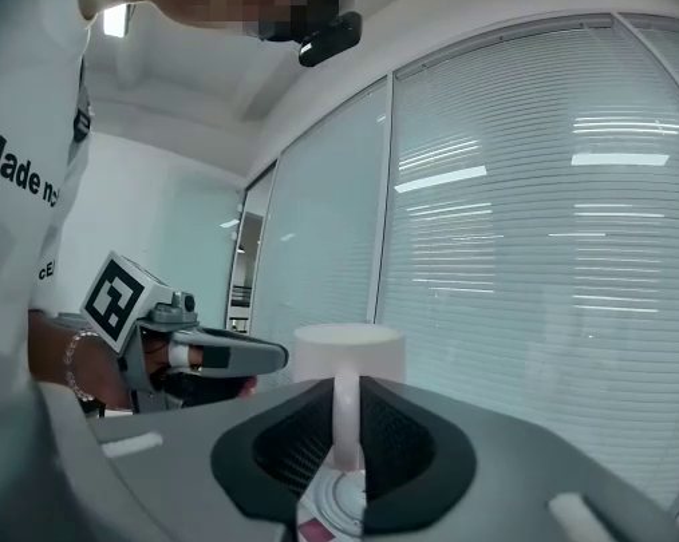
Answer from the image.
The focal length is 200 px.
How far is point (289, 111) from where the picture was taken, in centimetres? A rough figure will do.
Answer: Somewhere near 196 cm.
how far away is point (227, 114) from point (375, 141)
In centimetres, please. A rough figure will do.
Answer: Straight line: 307 cm.
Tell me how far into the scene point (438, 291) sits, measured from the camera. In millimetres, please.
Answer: Maybe 550 mm.
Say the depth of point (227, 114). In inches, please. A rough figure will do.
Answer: I'd say 98 in.
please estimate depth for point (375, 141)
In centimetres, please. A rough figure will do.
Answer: Roughly 87 cm.
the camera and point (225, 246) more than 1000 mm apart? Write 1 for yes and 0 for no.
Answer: 1
